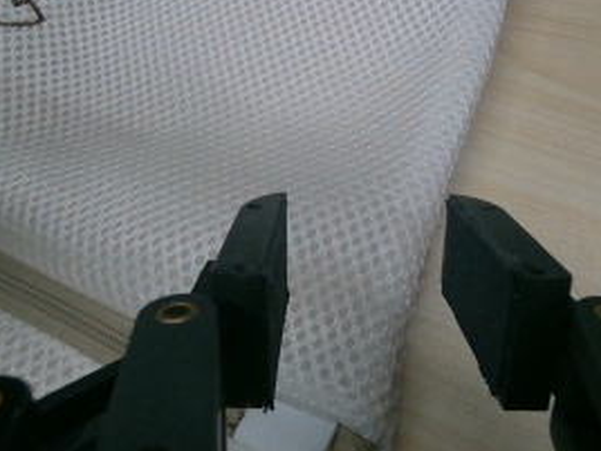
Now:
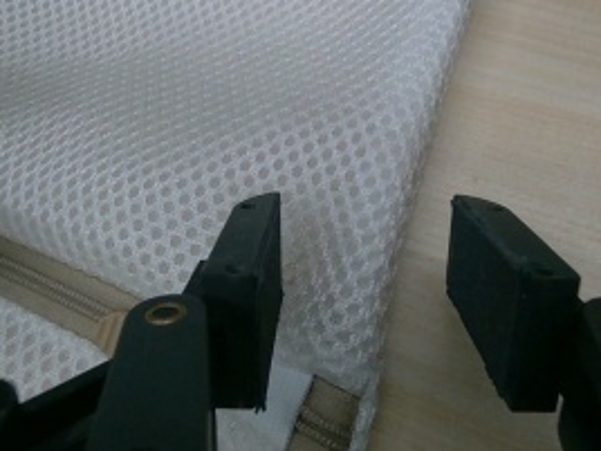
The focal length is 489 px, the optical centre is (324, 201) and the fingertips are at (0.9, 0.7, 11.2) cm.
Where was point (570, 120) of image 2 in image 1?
[559, 209]
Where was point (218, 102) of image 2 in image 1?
[258, 177]
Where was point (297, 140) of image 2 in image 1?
[327, 214]
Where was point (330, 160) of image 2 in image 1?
[355, 235]
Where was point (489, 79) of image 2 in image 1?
[490, 170]
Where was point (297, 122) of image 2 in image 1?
[327, 198]
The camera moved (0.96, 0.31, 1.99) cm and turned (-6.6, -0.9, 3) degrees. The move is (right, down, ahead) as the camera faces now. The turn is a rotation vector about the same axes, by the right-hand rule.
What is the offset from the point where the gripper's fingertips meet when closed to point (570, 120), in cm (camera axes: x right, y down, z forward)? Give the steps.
Match in image 1: (559, 209)
Lens distortion: small
With the camera's turn undone = (559, 209) rotated by (6.6, 0.9, -3) degrees = (569, 140)
Disparity in y = 140 − 120 = 20 px
Pixels from centre = 140 − 201 = -61 px
Depth = (focal length × move down − pixels from centre × move ahead) / disparity = (489 × 0.31 − (-61) × 1.99) / 20 = (151.59 − (-121.39)) / 20 = 272.98 / 20 = 13.6 cm
Right of the camera = (x − centre x) × depth / focal length = (570 − 324) × 13.6 / 489 = 6.8 cm
Down from the camera = (y − centre y) × depth / focal length = (120 − 201) × 13.6 / 489 = -2.3 cm
From the fingertips = (right, down, depth) − fingertips = (6.8, -2.3, 13.6) − (0.9, 0.7, 11.2) = (5.9, -3.0, 2.4) cm
Would closing now pinch that exact spot? no
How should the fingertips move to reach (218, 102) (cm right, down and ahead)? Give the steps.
Match in image 1: (258, 177)
Lens distortion: small
With the camera's turn undone = (258, 177) rotated by (6.6, 0.9, -3) degrees = (262, 123)
Disparity in x = 262 − 218 = 44 px
Pixels from centre = 262 − 324 = -62 px
Depth = (focal length × move right − pixels from centre × move ahead) / disparity = (489 × 0.96 − (-62) × 1.99) / 44 = (469.44 − (-123.38)) / 44 = 592.82 / 44 = 13.5 cm
Right of the camera = (x − centre x) × depth / focal length = (218 − 324) × 13.5 / 489 = -2.9 cm
Down from the camera = (y − centre y) × depth / focal length = (102 − 201) × 13.5 / 489 = -2.7 cm
From the fingertips = (right, down, depth) − fingertips = (-2.9, -2.7, 13.5) − (0.9, 0.7, 11.2) = (-3.8, -3.4, 2.3) cm
Would closing now pinch that exact spot? no
